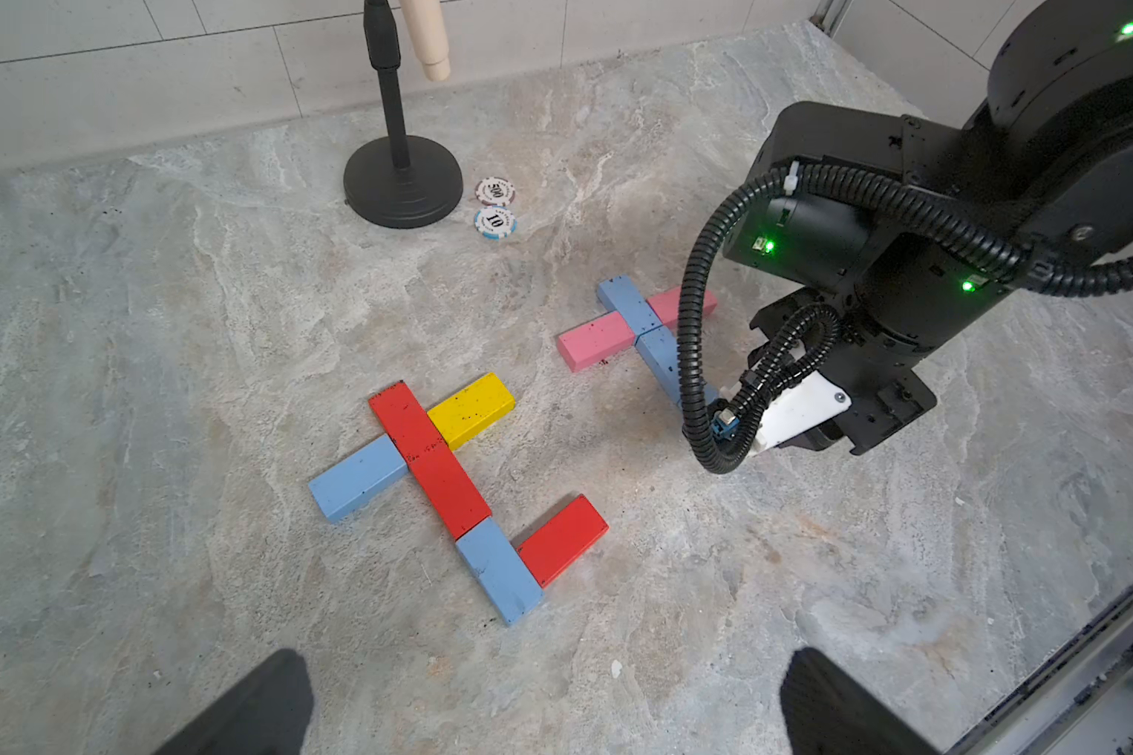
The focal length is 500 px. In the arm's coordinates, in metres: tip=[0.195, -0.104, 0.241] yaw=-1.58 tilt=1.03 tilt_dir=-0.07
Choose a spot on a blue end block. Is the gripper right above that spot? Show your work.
Blue end block: at (511, 588)
Spot straight below the gripper: (507, 698)
Error right in the image ≈ 0.000 m
Error up in the image ≈ 0.055 m
Image right, in the arm's axes = (cos(yaw), sin(yaw)) = (cos(-1.58), sin(-1.58)) = (-0.009, -1.000)
Image up, in the arm's axes = (-sin(yaw), cos(yaw)) = (1.000, -0.009)
Move = error right × image right + error up × image up = 0.000 × (-0.009, -1.000) + 0.055 × (1.000, -0.009) = (0.055, 0.000) m
Goal = tip + move = (0.195, -0.104) + (0.055, 0.000) = (0.250, -0.104) m
Distance to move = √(0.055² + 0.000²) = 0.055 m
Lined up (within 0.02 m)? 0.055 ≥ 0.02, so no
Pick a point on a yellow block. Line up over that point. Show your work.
Yellow block: at (482, 402)
Spot straight below the gripper: (507, 698)
Error right in the image ≈ -0.027 m
Error up in the image ≈ 0.179 m
Image right, in the arm's axes = (cos(yaw), sin(yaw)) = (cos(-1.58), sin(-1.58)) = (-0.009, -1.000)
Image up, in the arm's axes = (-sin(yaw), cos(yaw)) = (1.000, -0.009)
Move = error right × image right + error up × image up = -0.027 × (-0.009, -1.000) + 0.179 × (1.000, -0.009) = (0.179, 0.025) m
Goal = tip + move = (0.195, -0.104) + (0.179, 0.025) = (0.374, -0.079) m
Distance to move = √(0.179² + 0.025²) = 0.181 m
Lined up to begin with (within 0.02 m)? 0.181 ≥ 0.02, so no
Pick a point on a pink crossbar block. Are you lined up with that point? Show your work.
Pink crossbar block: at (595, 340)
Spot straight below the gripper: (507, 698)
Error right in the image ≈ 0.063 m
Error up in the image ≈ 0.238 m
Image right, in the arm's axes = (cos(yaw), sin(yaw)) = (cos(-1.58), sin(-1.58)) = (-0.009, -1.000)
Image up, in the arm's axes = (-sin(yaw), cos(yaw)) = (1.000, -0.009)
Move = error right × image right + error up × image up = 0.063 × (-0.009, -1.000) + 0.238 × (1.000, -0.009) = (0.237, -0.065) m
Goal = tip + move = (0.195, -0.104) + (0.237, -0.065) = (0.432, -0.169) m
Distance to move = √(0.237² + (-0.065)²) = 0.246 m
Lined up (within 0.02 m)? 0.246 ≥ 0.02, so no
